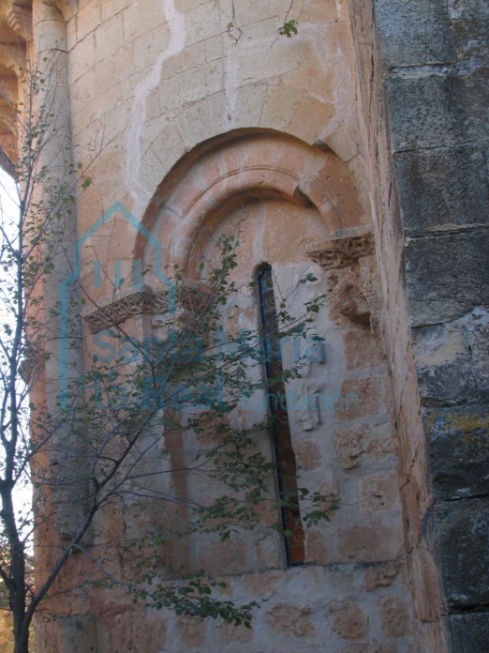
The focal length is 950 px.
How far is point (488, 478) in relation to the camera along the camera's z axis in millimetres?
2355

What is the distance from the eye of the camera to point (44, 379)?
23.7 feet

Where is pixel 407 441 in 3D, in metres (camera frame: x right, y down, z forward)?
(0.60, 0.42, 3.53)

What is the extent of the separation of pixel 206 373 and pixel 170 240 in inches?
54.1

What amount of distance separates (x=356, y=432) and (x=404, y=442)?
6.37ft

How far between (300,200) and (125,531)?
2510 millimetres

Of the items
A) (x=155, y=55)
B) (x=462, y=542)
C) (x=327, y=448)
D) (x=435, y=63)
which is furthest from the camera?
(x=155, y=55)

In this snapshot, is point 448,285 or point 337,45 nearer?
point 448,285

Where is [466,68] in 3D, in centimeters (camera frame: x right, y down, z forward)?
(64, -74, 274)

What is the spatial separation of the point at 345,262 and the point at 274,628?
7.47 ft

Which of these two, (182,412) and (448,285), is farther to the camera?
(182,412)

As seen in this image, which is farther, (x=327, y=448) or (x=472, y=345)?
(x=327, y=448)

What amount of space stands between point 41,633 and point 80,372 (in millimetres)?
1883

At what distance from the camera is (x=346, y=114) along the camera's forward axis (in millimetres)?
6238

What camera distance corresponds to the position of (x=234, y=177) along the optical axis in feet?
22.1

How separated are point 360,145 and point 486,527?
4.13m

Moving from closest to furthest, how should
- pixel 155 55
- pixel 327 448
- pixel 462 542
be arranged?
pixel 462 542, pixel 327 448, pixel 155 55

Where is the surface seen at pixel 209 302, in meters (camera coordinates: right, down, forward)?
(-0.22, -0.15, 6.08)

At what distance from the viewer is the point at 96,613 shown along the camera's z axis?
6.55 m

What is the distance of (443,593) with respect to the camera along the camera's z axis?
90.6 inches

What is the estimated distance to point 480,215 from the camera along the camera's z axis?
260 centimetres

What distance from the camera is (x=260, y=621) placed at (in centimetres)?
587

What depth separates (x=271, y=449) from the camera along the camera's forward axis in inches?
245
